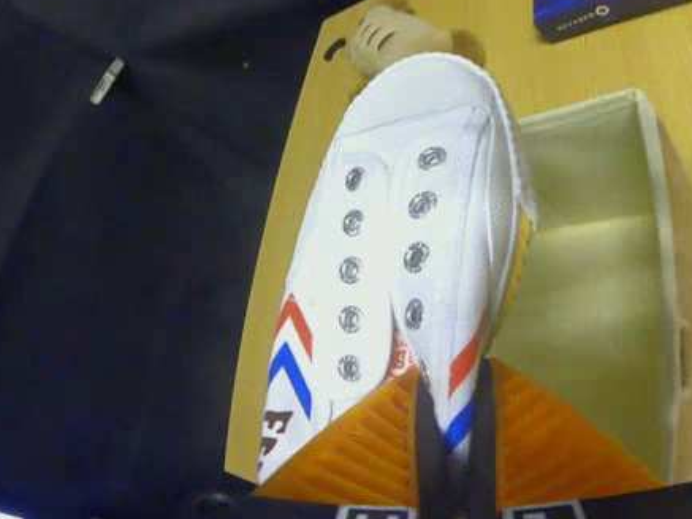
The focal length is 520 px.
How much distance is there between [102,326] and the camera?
0.831 m

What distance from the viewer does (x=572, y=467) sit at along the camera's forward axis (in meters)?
0.092

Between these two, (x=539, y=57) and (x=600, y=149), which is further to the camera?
(x=539, y=57)

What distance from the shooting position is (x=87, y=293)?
32.37 inches

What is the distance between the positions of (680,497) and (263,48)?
102.3 centimetres

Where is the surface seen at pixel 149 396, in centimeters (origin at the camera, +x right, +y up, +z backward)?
(-35.5, -29.0, -85.6)

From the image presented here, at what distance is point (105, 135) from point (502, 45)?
0.715 meters

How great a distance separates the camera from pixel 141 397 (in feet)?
2.778

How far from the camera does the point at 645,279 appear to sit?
318 mm

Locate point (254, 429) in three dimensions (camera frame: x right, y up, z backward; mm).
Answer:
(-121, -244, -610)

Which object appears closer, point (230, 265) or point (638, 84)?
point (638, 84)

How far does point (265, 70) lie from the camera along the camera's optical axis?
0.977 meters

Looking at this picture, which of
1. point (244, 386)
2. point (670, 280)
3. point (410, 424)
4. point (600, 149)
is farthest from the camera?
point (244, 386)

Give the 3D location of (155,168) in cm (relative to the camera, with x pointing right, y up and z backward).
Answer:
(-36.4, 17.7, -92.6)

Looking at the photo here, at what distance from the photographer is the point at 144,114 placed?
0.913 m

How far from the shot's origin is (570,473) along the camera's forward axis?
0.090 m

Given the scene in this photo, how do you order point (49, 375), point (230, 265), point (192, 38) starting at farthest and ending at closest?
1. point (230, 265)
2. point (192, 38)
3. point (49, 375)

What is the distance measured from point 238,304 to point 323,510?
3.134ft

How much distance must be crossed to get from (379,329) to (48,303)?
818 millimetres

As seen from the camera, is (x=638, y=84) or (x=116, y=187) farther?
(x=116, y=187)

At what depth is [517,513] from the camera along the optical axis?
7.5 centimetres

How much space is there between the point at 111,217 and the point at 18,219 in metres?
0.180

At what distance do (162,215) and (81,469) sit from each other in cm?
56.6
